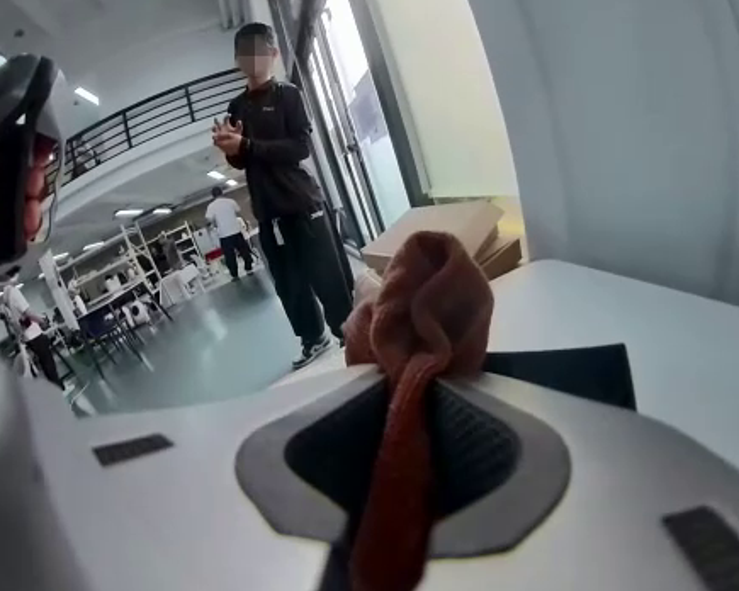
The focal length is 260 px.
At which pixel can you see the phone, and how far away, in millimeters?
(578, 374), 99 millimeters

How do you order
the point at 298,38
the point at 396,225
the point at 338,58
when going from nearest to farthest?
the point at 396,225, the point at 338,58, the point at 298,38

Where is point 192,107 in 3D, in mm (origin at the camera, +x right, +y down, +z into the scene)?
(-3120, -2933, 3172)

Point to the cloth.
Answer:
(425,298)

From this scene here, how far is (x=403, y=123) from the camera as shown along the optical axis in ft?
3.481

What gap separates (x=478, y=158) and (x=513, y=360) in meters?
0.965

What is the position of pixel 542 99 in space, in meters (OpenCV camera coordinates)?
(0.249, -0.275, 0.246)

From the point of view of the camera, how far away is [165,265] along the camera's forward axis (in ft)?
14.598

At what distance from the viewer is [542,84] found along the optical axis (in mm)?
231

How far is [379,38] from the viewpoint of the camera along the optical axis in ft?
2.852

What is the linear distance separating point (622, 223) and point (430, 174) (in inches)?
41.53

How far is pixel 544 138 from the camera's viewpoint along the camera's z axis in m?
0.280

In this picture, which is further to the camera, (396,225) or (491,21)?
(396,225)

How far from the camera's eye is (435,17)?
583 millimetres

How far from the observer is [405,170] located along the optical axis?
1.182 metres

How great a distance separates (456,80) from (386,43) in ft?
1.767

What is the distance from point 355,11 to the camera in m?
0.809

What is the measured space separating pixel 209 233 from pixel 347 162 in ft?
12.861

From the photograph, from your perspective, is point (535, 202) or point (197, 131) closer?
point (535, 202)
